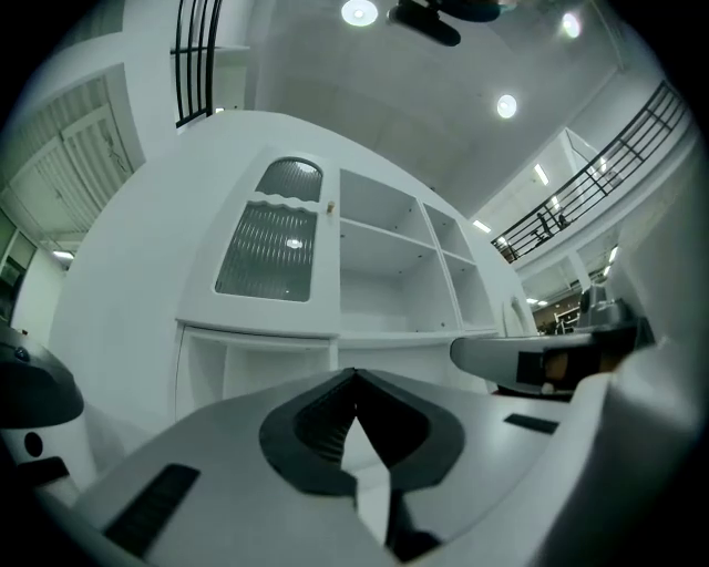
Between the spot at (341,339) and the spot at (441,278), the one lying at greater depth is the spot at (441,278).
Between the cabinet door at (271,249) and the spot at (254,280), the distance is 8 cm.
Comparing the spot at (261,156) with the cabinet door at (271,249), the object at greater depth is the spot at (261,156).
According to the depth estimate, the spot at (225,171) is 69 cm from the camera.
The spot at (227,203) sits 32 cm from the camera.
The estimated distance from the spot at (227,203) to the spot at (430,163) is 538 cm.
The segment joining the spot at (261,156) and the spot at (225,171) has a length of 53 cm.
